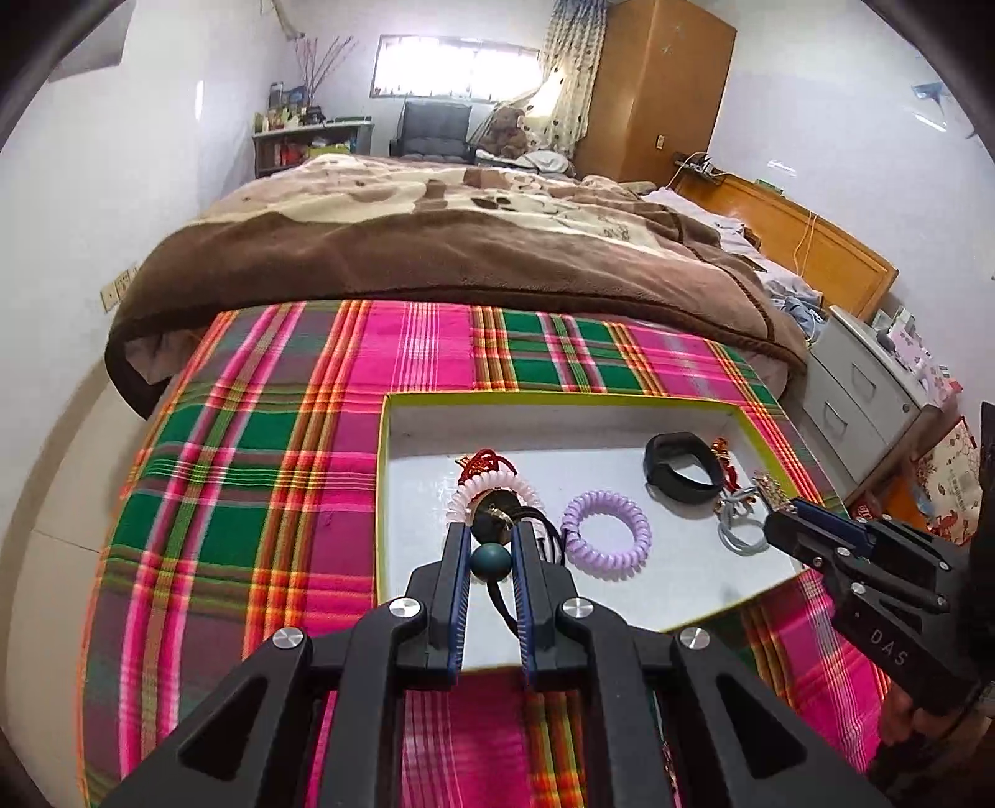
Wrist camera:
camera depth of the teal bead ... 109mm
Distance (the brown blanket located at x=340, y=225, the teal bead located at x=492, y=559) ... 713mm
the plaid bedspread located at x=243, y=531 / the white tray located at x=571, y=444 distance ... 209mm
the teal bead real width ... 12mm
